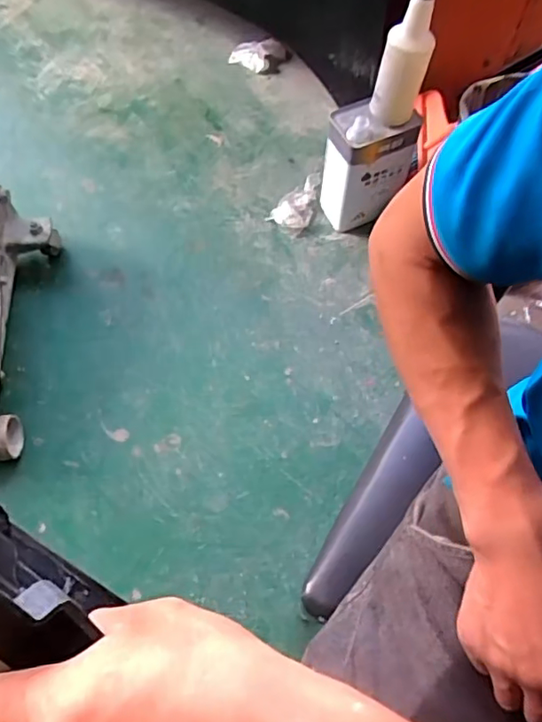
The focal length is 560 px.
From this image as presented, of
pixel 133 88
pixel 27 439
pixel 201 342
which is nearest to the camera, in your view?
pixel 27 439

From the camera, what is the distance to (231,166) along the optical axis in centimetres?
137.1

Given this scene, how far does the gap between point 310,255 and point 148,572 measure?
28.44 inches

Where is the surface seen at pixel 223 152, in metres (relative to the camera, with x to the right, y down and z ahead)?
(-0.115, -0.517, 1.381)

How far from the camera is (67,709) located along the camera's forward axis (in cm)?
19.3

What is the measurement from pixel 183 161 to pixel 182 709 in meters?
1.321

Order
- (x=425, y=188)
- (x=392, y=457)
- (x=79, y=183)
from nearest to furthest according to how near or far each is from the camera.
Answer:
(x=425, y=188) < (x=392, y=457) < (x=79, y=183)

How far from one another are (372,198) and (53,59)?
0.952 m

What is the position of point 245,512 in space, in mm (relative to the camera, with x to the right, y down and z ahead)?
(-45, 272, 1026)

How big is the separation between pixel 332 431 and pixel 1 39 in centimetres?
139.0

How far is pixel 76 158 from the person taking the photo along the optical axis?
1.359 m

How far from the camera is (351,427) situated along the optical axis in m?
1.089

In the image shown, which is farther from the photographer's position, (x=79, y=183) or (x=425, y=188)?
(x=79, y=183)

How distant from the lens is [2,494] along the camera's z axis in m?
1.037

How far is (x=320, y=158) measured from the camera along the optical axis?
1.389m

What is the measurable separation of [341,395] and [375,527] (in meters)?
0.549

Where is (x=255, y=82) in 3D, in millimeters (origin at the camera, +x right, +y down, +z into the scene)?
(-42, -748, 1489)

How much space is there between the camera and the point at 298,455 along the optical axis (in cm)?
107.0

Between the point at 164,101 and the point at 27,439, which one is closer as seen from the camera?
the point at 27,439

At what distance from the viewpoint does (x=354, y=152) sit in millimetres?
1038

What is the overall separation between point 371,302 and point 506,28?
2.112 feet

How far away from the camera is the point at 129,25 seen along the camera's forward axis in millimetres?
1550

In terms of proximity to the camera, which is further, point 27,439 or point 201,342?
point 201,342
